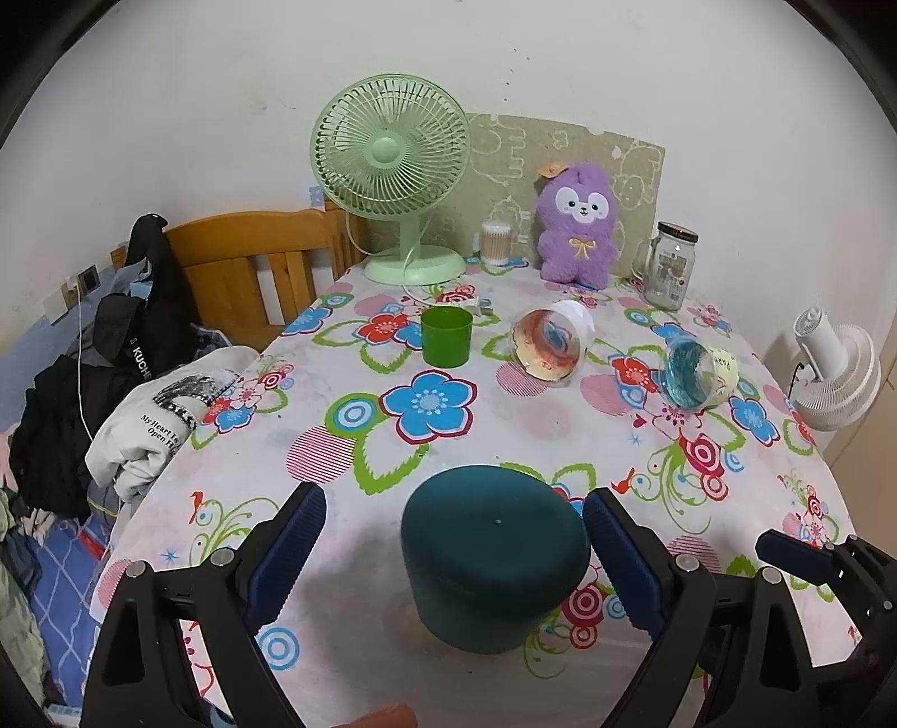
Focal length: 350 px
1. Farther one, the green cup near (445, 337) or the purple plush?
the purple plush
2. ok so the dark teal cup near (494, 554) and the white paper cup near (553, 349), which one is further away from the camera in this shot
the white paper cup
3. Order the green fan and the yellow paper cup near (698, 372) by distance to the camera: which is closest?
the yellow paper cup
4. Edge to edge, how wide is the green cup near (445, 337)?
0.048 m
